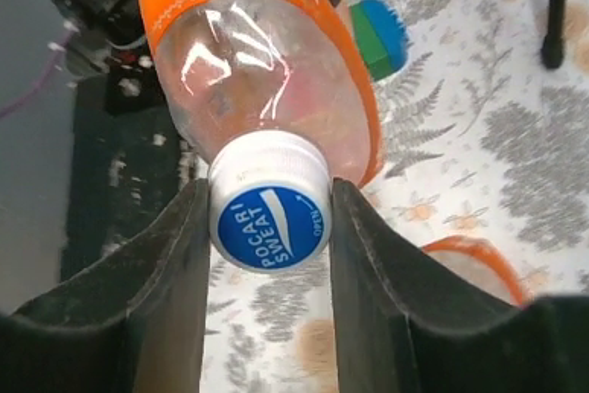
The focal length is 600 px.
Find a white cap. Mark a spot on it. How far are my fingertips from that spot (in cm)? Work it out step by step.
Where the fingertips would meet: pixel (273, 193), depth ≈ 14.9 cm
White cap: pixel (270, 174), depth ≈ 13.4 cm
Ahead = object depth − fingertip depth = 13.4 − 14.9 = -1.5 cm
Right of the fingertips ≈ -0.1 cm
Down from the fingertips ≈ -0.6 cm
Distance = √(ahead² + right² + down²) = √((-1.5)² + (-0.1)² + (-0.6)²) = 1.6 cm
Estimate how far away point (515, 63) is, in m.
0.492
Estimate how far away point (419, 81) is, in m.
0.515
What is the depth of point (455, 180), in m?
0.468
